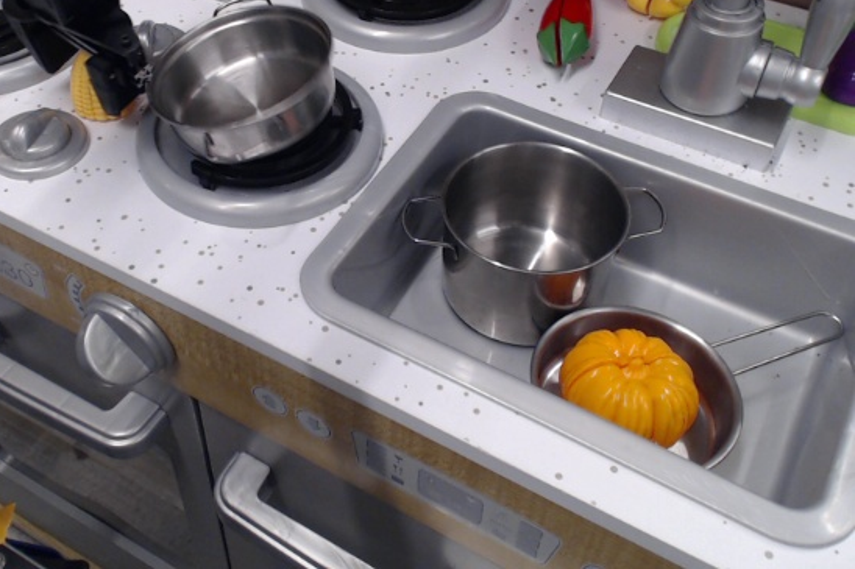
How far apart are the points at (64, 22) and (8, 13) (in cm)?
5.0
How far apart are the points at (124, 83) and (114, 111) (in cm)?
2.3
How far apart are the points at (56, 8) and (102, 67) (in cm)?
3.6
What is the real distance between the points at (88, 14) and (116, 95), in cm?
4.4
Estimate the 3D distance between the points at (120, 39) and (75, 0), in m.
0.03
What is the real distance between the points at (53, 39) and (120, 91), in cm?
6.5
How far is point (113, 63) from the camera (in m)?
0.48
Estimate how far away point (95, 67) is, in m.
0.48
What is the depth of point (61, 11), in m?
0.46
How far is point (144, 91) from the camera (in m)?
0.53
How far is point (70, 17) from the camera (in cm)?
47.1
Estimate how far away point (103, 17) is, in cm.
47.5
